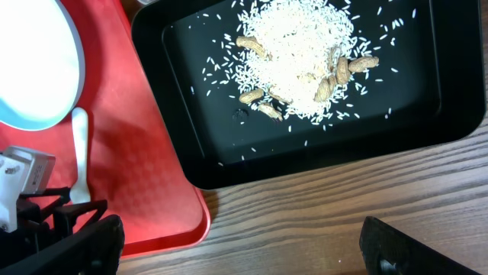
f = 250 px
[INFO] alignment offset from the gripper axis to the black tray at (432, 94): 18 centimeters right, 1 centimeter up.
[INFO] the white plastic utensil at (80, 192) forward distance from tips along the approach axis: 20 centimeters.
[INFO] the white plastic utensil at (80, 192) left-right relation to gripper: Left.
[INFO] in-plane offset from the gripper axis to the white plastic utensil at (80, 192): The gripper should go 22 centimeters left and 14 centimeters down.
